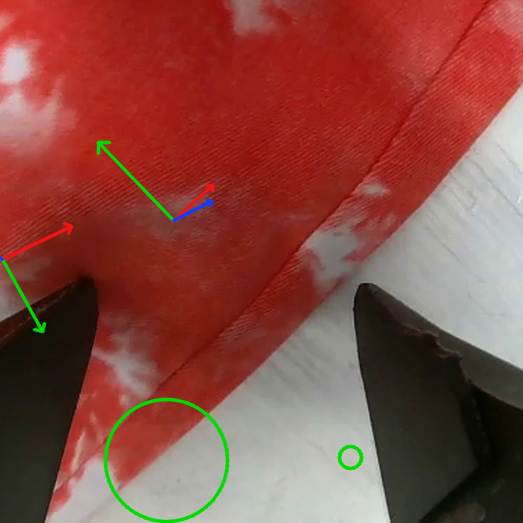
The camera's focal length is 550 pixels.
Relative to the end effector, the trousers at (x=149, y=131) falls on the left.
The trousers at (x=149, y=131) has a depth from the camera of 0.127 metres.
